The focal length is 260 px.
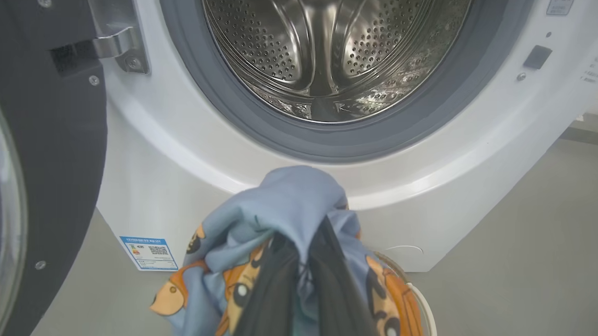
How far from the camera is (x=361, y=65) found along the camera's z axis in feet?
1.82

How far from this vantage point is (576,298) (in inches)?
21.22

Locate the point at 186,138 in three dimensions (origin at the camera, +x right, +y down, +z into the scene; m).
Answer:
(-0.123, -0.031, 0.288)

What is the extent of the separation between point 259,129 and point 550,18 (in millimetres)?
302

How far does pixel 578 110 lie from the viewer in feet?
0.90

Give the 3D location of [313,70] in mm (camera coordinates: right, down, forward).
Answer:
(31, -207, 554)

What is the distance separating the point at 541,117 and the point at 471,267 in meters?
0.43

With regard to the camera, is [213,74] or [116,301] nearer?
[213,74]

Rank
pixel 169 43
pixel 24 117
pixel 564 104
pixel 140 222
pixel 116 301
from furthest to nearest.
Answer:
pixel 116 301, pixel 140 222, pixel 564 104, pixel 169 43, pixel 24 117

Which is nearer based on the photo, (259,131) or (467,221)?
(259,131)

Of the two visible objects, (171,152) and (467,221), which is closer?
(171,152)

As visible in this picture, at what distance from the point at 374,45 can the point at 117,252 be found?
0.65 metres

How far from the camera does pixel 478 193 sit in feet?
1.21

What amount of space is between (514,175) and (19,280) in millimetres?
527

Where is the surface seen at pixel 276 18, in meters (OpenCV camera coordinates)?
(-0.042, -0.282, 0.487)

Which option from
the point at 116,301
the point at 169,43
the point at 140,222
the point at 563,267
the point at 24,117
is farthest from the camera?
the point at 563,267

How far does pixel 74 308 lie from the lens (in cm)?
43.0

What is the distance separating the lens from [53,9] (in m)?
0.15

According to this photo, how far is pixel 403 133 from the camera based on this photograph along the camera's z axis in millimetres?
307

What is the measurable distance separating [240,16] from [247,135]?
0.977 ft

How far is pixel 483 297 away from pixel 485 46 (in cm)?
52.6

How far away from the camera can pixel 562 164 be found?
0.95 meters

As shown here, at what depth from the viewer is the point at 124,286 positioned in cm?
46.7
